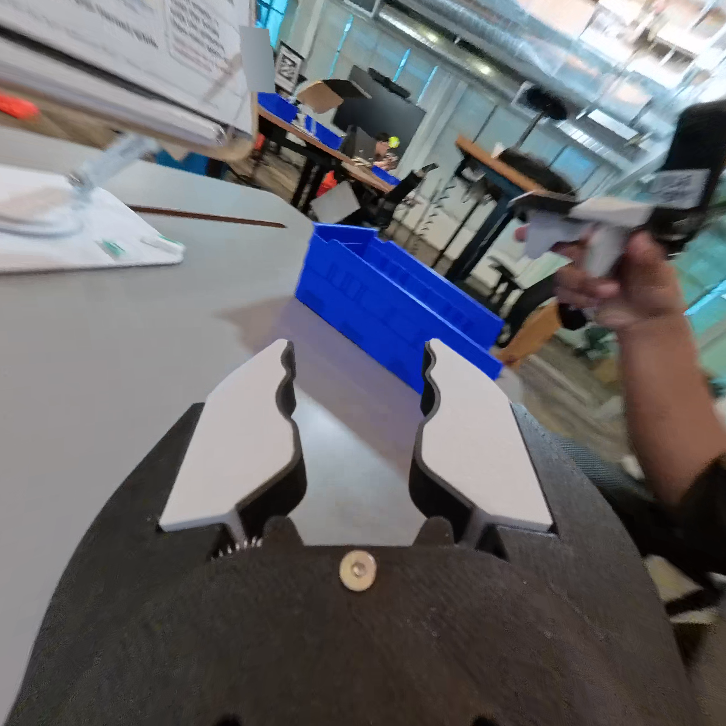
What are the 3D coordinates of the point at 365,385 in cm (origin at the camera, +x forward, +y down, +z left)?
(35.6, 2.6, -0.3)

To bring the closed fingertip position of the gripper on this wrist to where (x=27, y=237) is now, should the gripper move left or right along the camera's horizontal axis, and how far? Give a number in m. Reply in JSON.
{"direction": "left", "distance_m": 0.281}

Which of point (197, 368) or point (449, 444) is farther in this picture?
point (197, 368)

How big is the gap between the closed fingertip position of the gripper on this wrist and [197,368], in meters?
0.175

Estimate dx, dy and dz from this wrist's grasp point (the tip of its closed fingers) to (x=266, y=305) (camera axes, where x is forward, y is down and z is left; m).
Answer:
(0.232, -0.062, 0.118)

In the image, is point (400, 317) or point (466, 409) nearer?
point (466, 409)

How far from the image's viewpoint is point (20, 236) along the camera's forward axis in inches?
9.99

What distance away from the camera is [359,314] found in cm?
39.3

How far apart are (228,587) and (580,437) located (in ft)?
11.128

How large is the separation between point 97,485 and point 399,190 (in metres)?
3.650

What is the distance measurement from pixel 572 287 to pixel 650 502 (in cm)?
31.5

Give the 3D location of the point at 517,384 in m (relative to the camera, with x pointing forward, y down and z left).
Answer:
(0.640, 0.046, -0.325)

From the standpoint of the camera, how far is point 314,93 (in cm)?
219.2

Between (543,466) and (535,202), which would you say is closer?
(543,466)

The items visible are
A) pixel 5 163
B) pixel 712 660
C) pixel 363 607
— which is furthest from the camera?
pixel 5 163

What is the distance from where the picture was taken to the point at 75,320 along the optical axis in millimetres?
228

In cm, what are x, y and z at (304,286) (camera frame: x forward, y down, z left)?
(41.4, -10.3, 7.9)

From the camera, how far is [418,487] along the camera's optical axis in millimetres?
74

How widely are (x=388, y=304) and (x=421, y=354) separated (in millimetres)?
74

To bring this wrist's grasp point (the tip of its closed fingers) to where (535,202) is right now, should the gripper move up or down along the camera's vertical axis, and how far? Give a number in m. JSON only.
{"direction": "up", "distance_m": 0.139}

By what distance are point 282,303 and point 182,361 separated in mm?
176

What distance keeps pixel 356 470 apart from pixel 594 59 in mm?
5248

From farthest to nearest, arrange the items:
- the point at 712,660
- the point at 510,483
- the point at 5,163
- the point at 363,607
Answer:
the point at 5,163 → the point at 712,660 → the point at 510,483 → the point at 363,607

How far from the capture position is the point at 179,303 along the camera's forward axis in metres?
0.299

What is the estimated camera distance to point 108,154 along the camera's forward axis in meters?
0.298

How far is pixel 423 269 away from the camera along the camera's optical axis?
0.534m

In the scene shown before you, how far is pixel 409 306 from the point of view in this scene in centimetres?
35.6
